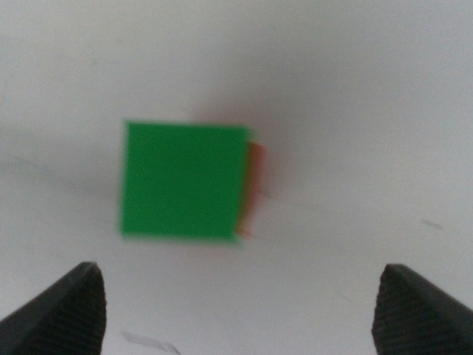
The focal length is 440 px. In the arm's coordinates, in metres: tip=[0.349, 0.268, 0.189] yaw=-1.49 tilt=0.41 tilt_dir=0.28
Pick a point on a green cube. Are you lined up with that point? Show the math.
Green cube: at (184, 158)
Where the gripper would land: (248, 244)
Error right in the image ≈ -0.022 m
Error up in the image ≈ 0.043 m
Image right, in the arm's axes = (cos(yaw), sin(yaw)) = (cos(-1.49), sin(-1.49)) = (0.081, -0.997)
Image up, in the arm's axes = (-sin(yaw), cos(yaw)) = (0.997, 0.081)
Move = error right × image right + error up × image up = -0.022 × (0.081, -0.997) + 0.043 × (0.997, 0.081) = (0.041, 0.025) m
Goal = tip + move = (0.349, 0.268) + (0.041, 0.025) = (0.390, 0.293) m
Length of the move = √(0.041² + 0.025²) = 0.048 m
Lined up (within 0.02 m)? 0.048 ≥ 0.02, so no
